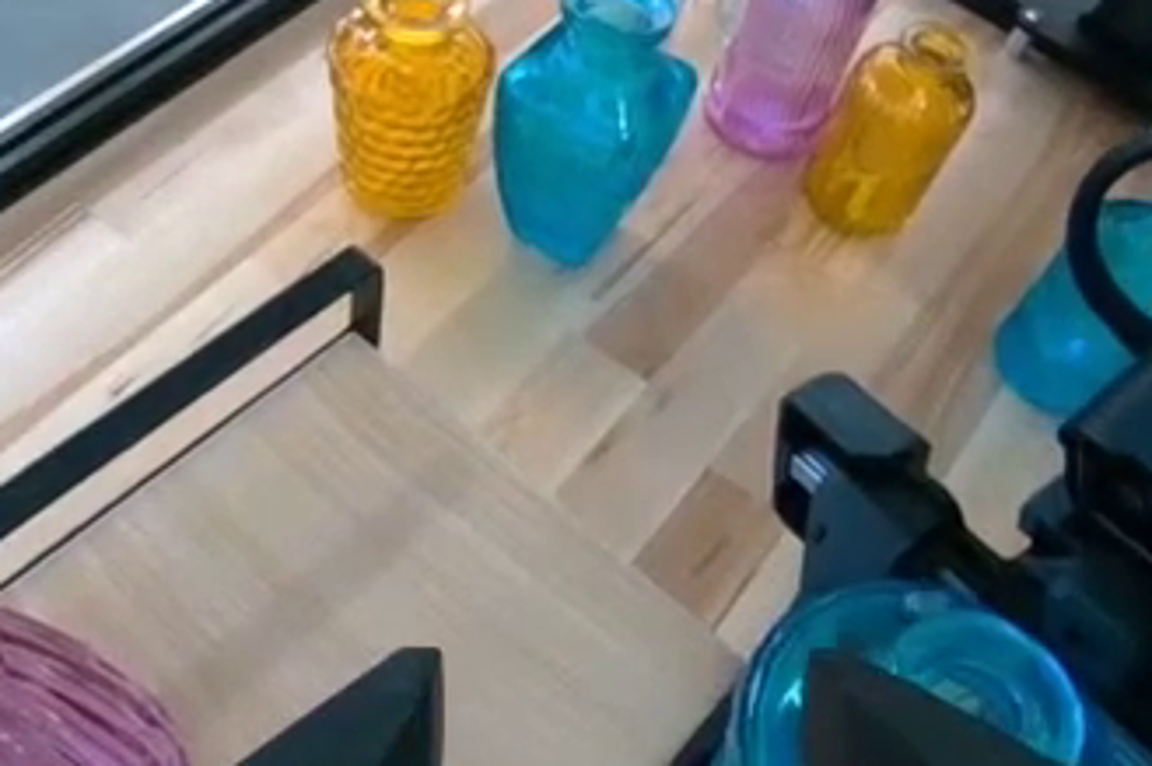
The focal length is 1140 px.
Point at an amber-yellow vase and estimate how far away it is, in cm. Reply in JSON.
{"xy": [407, 54], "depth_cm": 46.7}
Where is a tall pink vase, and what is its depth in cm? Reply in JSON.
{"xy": [782, 68], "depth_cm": 56.1}
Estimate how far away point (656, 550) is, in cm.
47.2
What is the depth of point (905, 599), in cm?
20.1
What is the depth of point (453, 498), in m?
0.300
